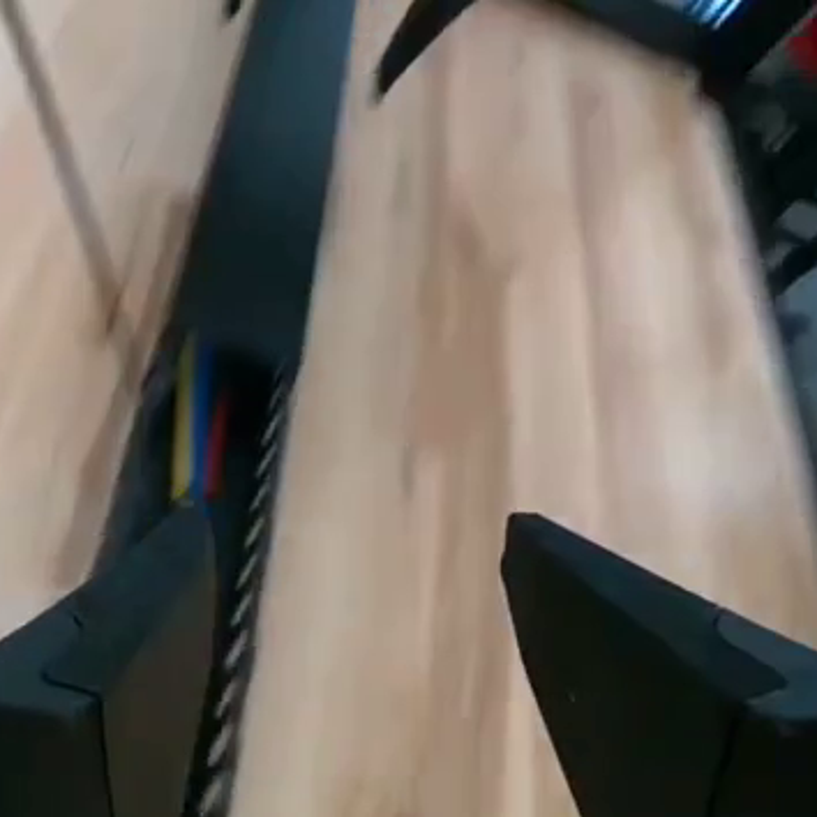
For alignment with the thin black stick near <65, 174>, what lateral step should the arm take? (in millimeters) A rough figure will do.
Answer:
117 millimeters left.
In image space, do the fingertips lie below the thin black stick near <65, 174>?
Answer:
Yes.
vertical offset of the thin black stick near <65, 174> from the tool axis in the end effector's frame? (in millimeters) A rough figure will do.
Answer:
46 millimeters up.
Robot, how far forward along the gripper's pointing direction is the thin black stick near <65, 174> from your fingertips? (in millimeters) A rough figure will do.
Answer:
256 millimeters.
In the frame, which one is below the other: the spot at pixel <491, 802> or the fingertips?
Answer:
The spot at pixel <491, 802>.
